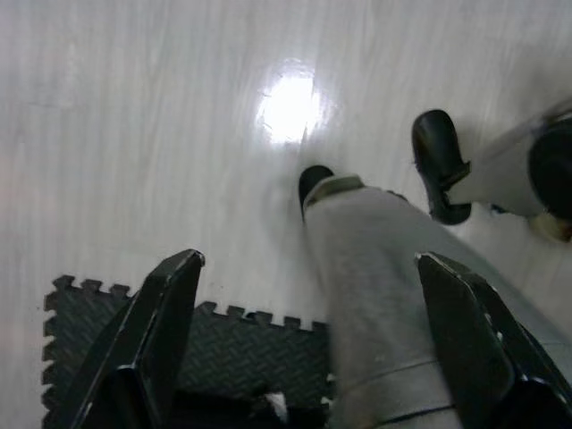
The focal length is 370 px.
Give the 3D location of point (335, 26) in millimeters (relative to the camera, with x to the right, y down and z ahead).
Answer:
(75, -301, 581)

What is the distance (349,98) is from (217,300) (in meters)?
0.424

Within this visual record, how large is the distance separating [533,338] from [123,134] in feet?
2.144

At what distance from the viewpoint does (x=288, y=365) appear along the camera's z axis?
675 millimetres

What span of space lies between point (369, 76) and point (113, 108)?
425 mm

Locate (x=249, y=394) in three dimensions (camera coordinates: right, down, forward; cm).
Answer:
(-7.4, 34.4, 68.9)

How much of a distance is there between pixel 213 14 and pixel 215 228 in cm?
35.0

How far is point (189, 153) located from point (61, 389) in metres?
0.525

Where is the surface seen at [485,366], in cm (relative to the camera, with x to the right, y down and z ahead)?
(4.1, 3.2, 7.5)

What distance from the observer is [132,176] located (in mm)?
629

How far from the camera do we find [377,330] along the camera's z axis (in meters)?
0.116

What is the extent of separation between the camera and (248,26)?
58.3 cm

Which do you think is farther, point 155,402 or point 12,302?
point 12,302

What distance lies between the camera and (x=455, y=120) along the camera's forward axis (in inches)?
23.37

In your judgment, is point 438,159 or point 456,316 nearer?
point 456,316

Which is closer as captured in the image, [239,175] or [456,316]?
[456,316]

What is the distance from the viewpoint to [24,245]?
25.95 inches

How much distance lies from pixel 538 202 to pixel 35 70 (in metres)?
0.755

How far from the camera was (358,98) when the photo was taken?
59.1cm

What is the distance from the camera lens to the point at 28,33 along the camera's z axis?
599mm

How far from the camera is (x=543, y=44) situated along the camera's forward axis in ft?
1.860
